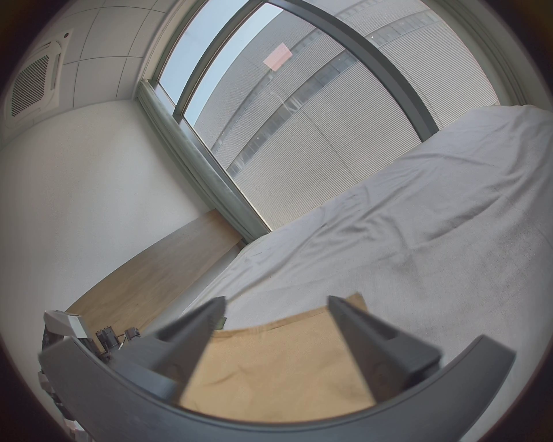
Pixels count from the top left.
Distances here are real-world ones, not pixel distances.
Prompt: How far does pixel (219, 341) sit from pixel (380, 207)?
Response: 56.3 cm.

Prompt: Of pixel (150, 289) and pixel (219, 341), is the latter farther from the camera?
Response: Nope.

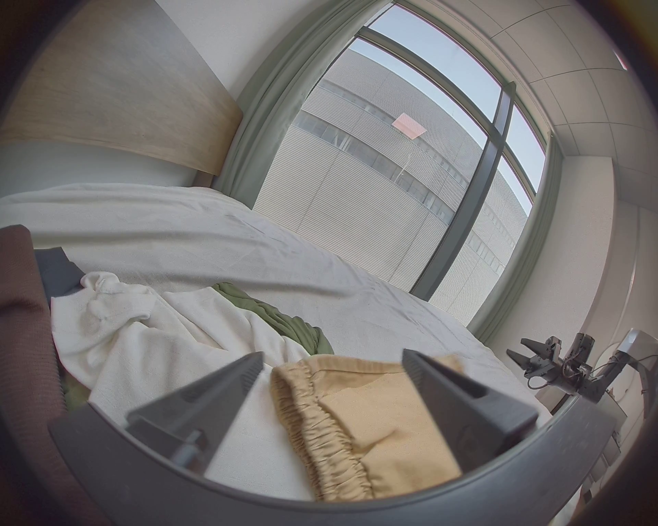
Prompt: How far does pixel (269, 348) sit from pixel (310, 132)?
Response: 124.4 cm.

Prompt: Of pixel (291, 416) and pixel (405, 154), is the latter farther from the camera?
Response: Yep.

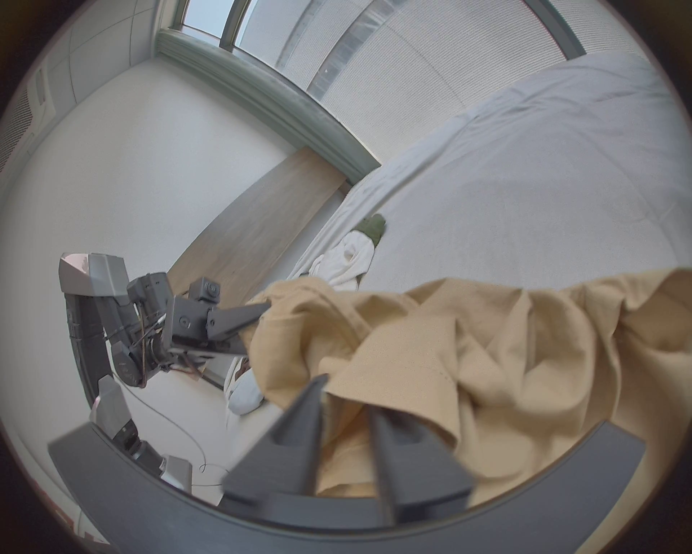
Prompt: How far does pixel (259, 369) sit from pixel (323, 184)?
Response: 126.5 cm.

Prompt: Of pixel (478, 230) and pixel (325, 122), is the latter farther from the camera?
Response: Yep.

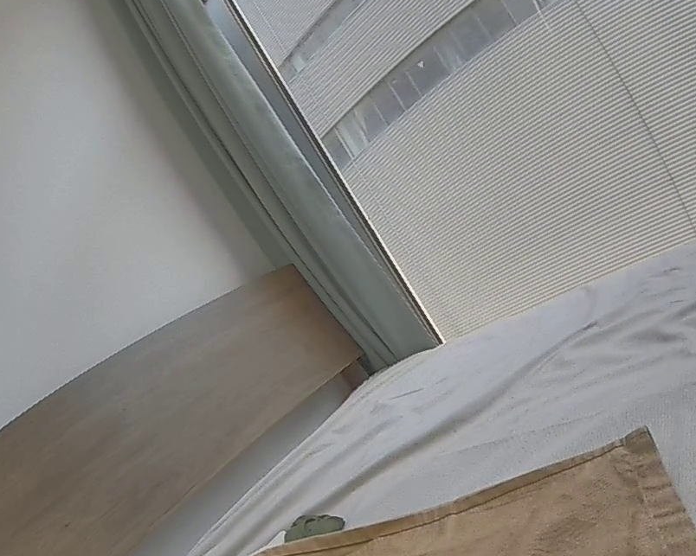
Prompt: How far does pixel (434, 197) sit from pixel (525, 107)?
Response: 38.5 cm.

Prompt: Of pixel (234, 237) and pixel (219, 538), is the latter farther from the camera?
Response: Nope.

